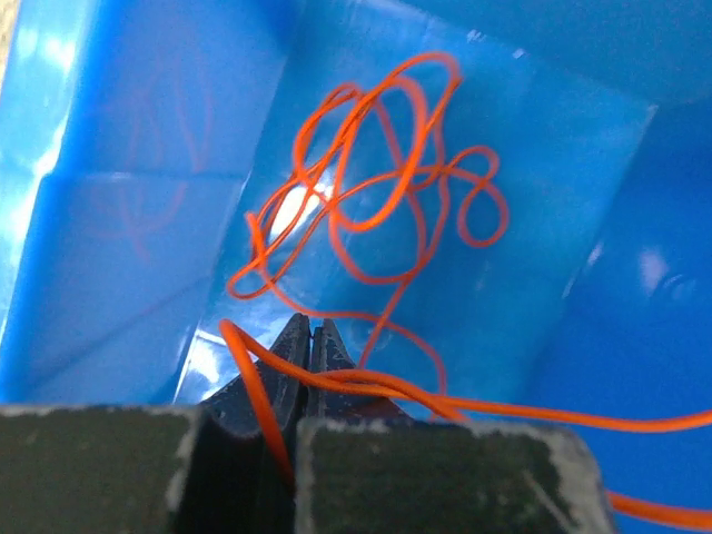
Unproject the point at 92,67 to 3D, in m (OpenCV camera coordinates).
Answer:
(-0.037, -0.028, 0.066)

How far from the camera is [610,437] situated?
13.3cm

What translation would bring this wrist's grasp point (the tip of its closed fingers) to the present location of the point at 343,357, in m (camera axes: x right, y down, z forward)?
(0.010, 0.002, -0.043)

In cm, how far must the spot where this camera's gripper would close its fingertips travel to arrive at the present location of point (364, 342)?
3.7

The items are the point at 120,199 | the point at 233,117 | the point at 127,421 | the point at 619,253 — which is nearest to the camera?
the point at 127,421

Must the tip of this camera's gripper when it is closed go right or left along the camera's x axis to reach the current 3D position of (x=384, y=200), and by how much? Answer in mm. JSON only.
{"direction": "right", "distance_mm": 22}

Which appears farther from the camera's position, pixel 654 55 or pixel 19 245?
pixel 654 55

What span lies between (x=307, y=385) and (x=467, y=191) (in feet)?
0.345

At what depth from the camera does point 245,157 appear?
0.157 metres

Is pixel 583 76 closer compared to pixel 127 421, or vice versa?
pixel 127 421

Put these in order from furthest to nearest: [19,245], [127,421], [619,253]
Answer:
[619,253] > [19,245] > [127,421]

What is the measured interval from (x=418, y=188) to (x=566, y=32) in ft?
0.207

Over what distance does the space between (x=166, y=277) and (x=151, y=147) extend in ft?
0.148

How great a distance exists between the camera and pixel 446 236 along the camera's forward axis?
0.174 meters

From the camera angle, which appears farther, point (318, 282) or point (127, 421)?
point (318, 282)

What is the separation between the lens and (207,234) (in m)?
0.148

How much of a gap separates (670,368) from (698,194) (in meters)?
0.051

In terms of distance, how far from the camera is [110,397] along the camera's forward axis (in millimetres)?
117

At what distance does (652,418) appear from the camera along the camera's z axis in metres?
0.123

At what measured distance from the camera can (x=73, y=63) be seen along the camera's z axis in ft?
0.209

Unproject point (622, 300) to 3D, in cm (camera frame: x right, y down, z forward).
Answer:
(8.2, 1.0, 15.0)

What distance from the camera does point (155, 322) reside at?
0.130m

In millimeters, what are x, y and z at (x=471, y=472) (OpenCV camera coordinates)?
(8, 14, 32)

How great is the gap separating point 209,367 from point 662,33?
173 millimetres

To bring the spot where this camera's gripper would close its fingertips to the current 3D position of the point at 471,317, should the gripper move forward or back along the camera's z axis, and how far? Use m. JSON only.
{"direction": "forward", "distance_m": 0.031}

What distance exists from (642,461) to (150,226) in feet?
0.431

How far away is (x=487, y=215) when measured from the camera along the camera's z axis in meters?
0.173
